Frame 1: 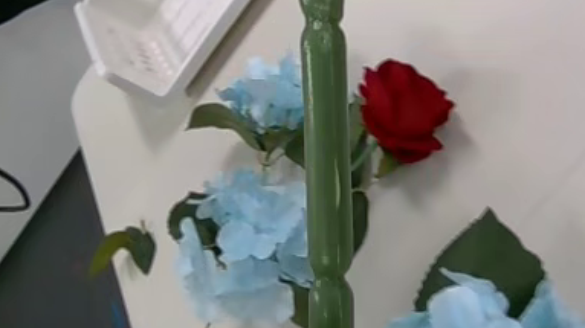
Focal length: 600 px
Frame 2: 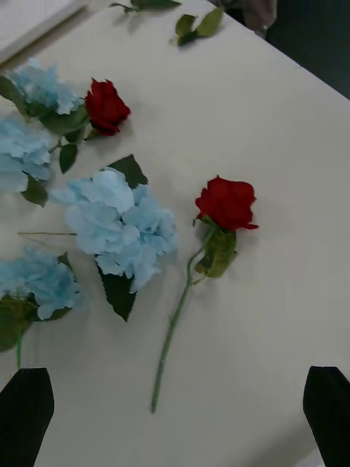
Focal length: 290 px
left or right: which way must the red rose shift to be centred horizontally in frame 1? left
